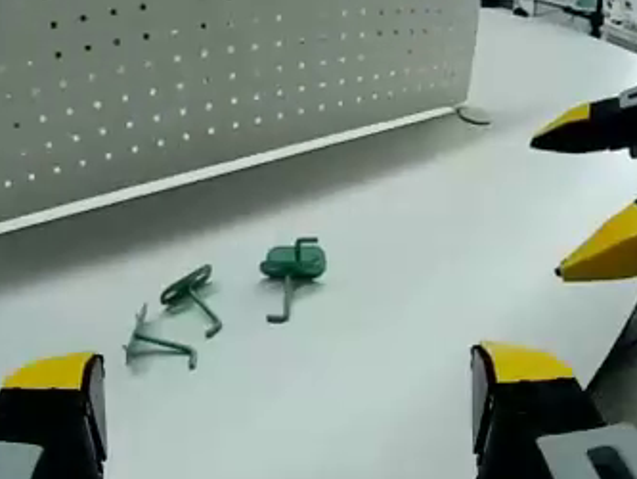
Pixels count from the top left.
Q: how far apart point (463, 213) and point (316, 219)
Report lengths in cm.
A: 14.2 centimetres
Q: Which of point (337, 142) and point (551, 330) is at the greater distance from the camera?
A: point (337, 142)
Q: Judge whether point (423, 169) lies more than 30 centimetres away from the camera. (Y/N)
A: Y
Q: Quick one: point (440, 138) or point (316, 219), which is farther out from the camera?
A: point (440, 138)
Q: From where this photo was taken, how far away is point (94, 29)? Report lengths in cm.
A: 25.7 centimetres
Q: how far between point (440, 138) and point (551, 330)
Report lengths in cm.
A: 30.3 centimetres
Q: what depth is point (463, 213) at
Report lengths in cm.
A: 37.3 centimetres
